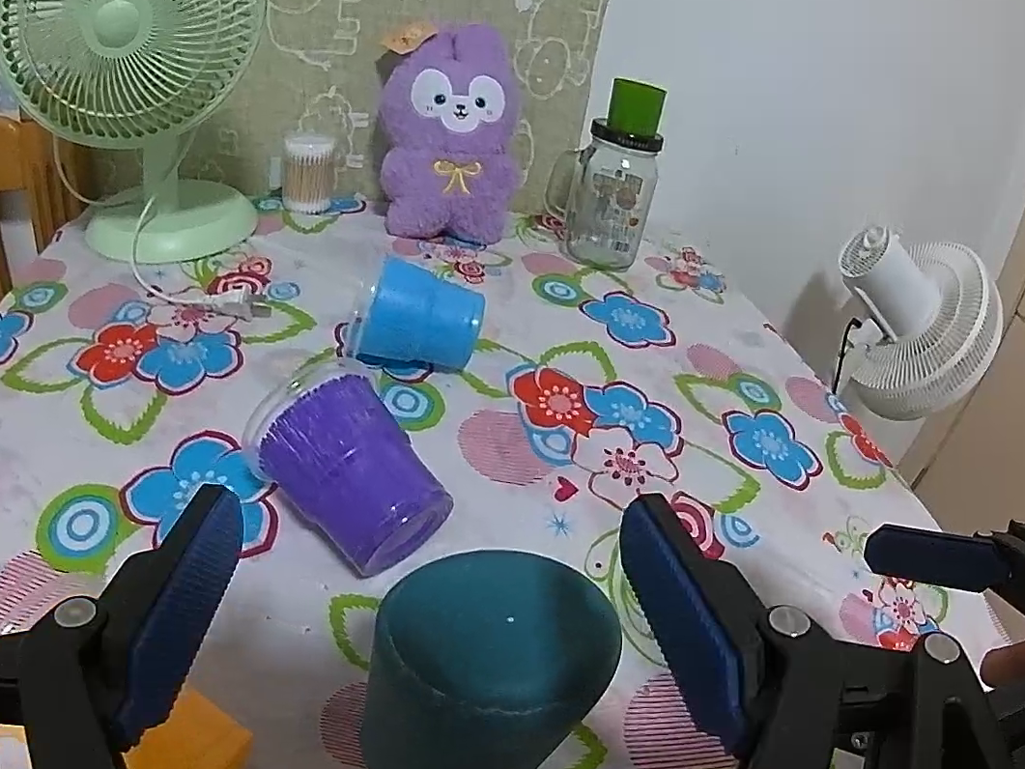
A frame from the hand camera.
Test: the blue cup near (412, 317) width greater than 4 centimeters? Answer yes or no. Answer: yes
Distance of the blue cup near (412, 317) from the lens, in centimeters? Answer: I'd say 36.5 centimeters.
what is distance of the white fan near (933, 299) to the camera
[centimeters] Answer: Approximately 60.3 centimeters.
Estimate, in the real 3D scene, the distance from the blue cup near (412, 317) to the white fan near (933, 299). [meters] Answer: My estimate is 0.753 meters.
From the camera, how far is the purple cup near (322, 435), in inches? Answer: Roughly 9.7 inches from the viewpoint.
